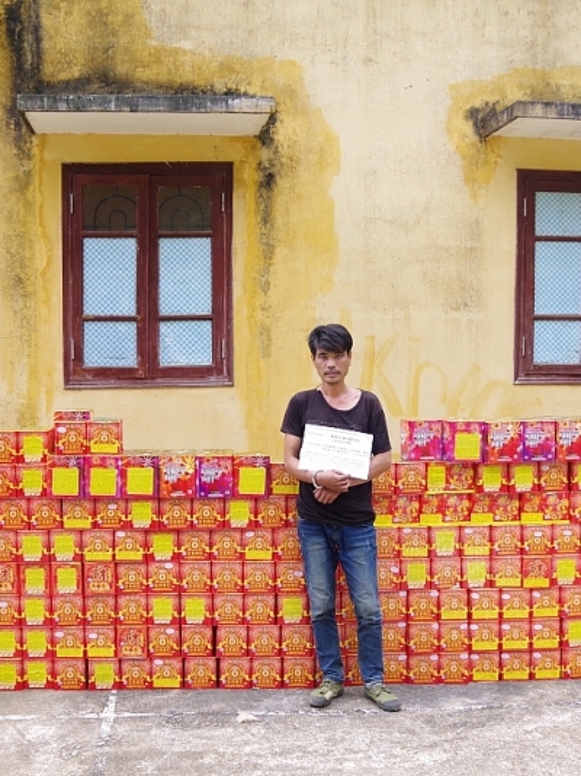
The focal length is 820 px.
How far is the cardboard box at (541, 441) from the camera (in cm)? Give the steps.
Edge pixels: (539, 420), (539, 461)
True size: about 22.4 cm
Size in pixels = 461 - 420 = 41 px
Distance = focal length * true size / size in pixels = 820 * 22.4 / 41 = 448.0 cm
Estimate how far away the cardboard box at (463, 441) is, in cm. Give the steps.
Edge pixels: (443, 441), (486, 441)
True size: about 23.3 cm
Size in pixels = 486 - 443 = 43 px
Distance = focal length * true size / size in pixels = 820 * 23.3 / 43 = 444.3 cm
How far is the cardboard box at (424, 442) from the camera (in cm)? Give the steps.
Edge pixels: (401, 440), (443, 440)
True size: about 22.8 cm
Size in pixels = 443 - 401 = 42 px
Distance = focal length * true size / size in pixels = 820 * 22.8 / 42 = 445.1 cm
